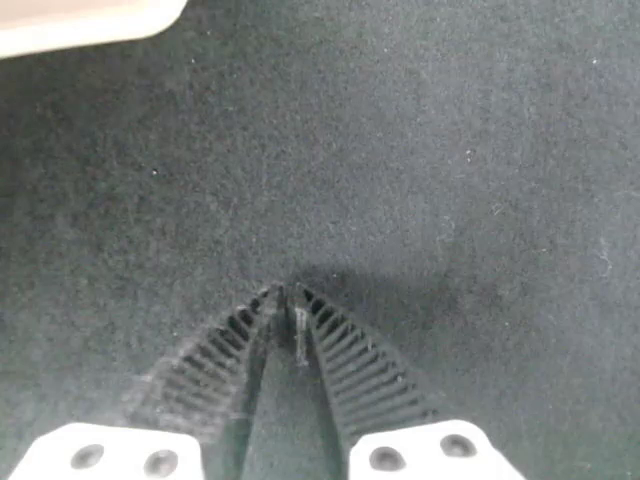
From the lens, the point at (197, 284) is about 13.3 centimetres away.
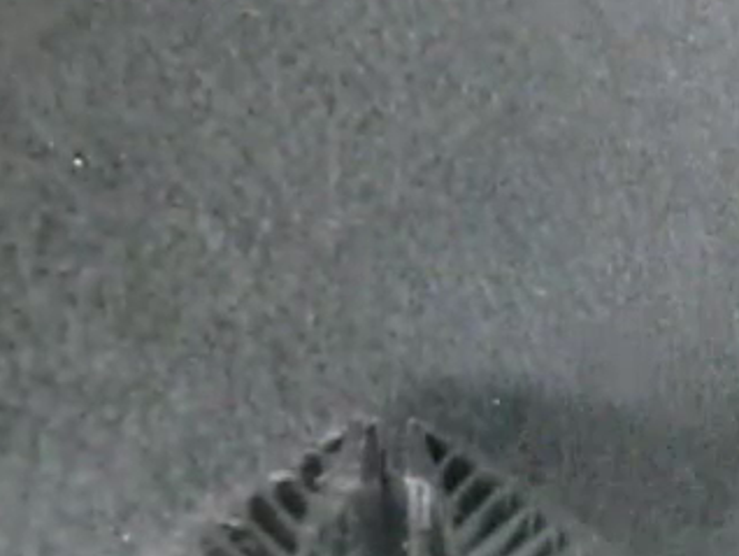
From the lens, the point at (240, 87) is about 13.4 centimetres away.
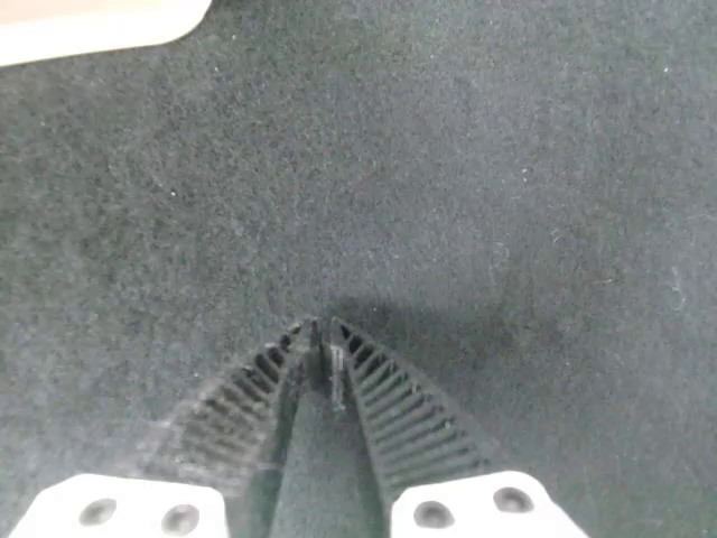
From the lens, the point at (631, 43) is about 14.5 centimetres away.
